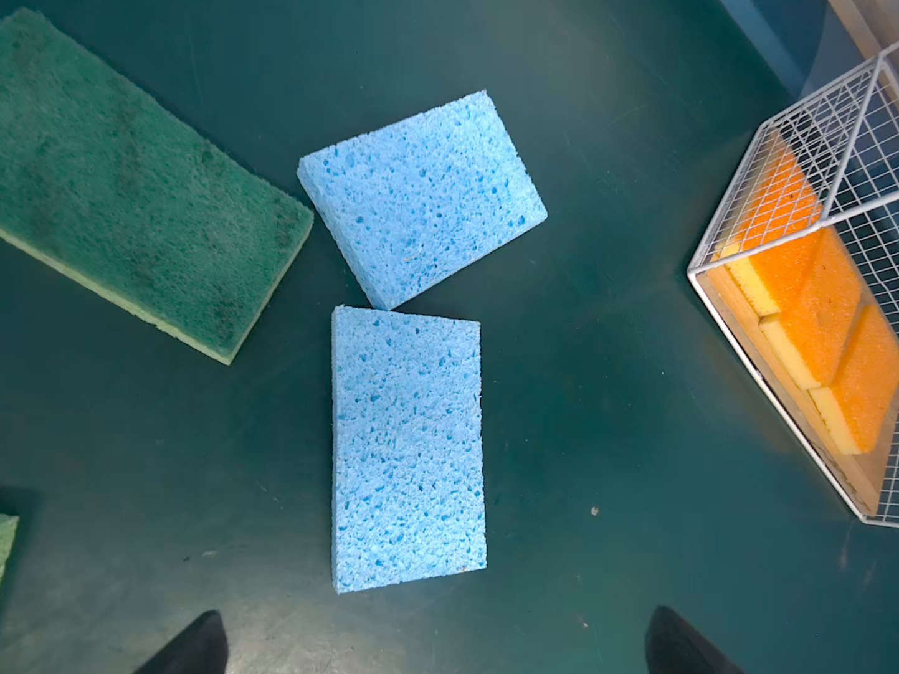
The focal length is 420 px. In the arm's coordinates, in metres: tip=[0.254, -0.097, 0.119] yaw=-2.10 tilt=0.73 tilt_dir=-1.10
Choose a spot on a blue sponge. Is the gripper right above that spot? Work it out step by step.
Blue sponge: at (408, 484)
Going straight down, the gripper lands at: (341, 519)
Error right in the image ~ 0.031 m
Error up in the image ~ 0.011 m
Image right, in the arm's axes = (cos(yaw), sin(yaw)) = (cos(-2.10), sin(-2.10)) = (-0.505, -0.863)
Image up, in the arm's axes = (-sin(yaw), cos(yaw)) = (0.863, -0.505)
Move = error right * image right + error up * image up = 0.031 * (-0.505, -0.863) + 0.011 * (0.863, -0.505) = (-0.006, -0.032) m
Goal = tip + move = (0.254, -0.097) + (-0.006, -0.032) = (0.248, -0.129) m
Length of the move = sqrt((-0.006)**2 + (-0.032)**2) = 0.033 m
Lined up (within 0.02 m)? 0.033 >= 0.02, so no
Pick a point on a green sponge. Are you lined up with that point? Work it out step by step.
Green sponge: at (34, 139)
Going straight down, the gripper lands at: (341, 519)
Error right in the image ~ -0.115 m
Error up in the image ~ 0.135 m
Image right, in the arm's axes = (cos(yaw), sin(yaw)) = (cos(-2.10), sin(-2.10)) = (-0.505, -0.863)
Image up, in the arm's axes = (-sin(yaw), cos(yaw)) = (0.863, -0.505)
Move = error right * image right + error up * image up = -0.115 * (-0.505, -0.863) + 0.135 * (0.863, -0.505) = (0.175, 0.031) m
Goal = tip + move = (0.254, -0.097) + (0.175, 0.031) = (0.429, -0.066) m
Length of the move = sqrt(0.175**2 + 0.031**2) = 0.178 m
Lined up (within 0.02 m)? 0.178 >= 0.02, so no
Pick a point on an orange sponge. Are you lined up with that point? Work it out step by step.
Orange sponge: at (852, 402)
Going straight down, the gripper lands at: (341, 519)
Error right in the image ~ 0.400 m
Error up in the image ~ 0.055 m
Image right, in the arm's axes = (cos(yaw), sin(yaw)) = (cos(-2.10), sin(-2.10)) = (-0.505, -0.863)
Image up, in the arm's axes = (-sin(yaw), cos(yaw)) = (0.863, -0.505)
Move = error right * image right + error up * image up = 0.400 * (-0.505, -0.863) + 0.055 * (0.863, -0.505) = (-0.155, -0.373) m
Goal = tip + move = (0.254, -0.097) + (-0.155, -0.373) = (0.099, -0.470) m
Length of the move = sqrt((-0.155)**2 + (-0.373)**2) = 0.404 m
Lined up (within 0.02 m)? 0.404 >= 0.02, so no
